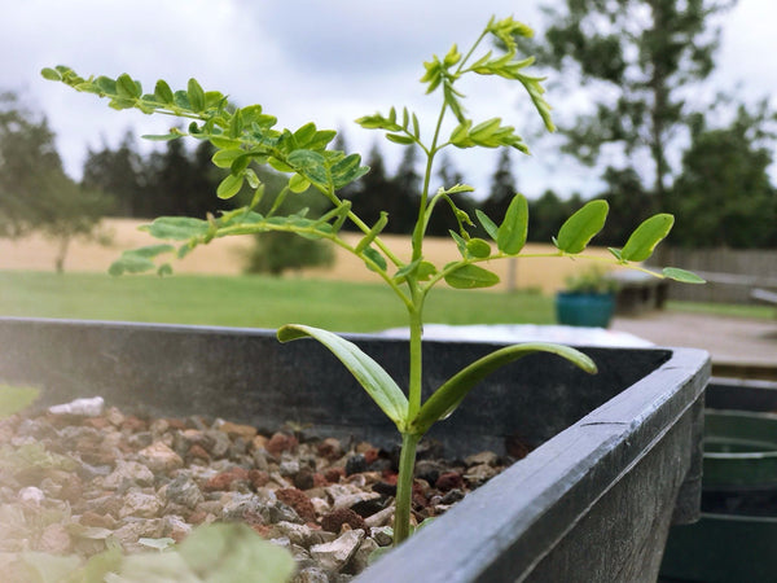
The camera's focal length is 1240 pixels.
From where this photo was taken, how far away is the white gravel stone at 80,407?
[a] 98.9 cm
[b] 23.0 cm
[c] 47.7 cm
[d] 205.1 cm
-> c
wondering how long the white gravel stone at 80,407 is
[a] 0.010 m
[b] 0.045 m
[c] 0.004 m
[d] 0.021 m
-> d
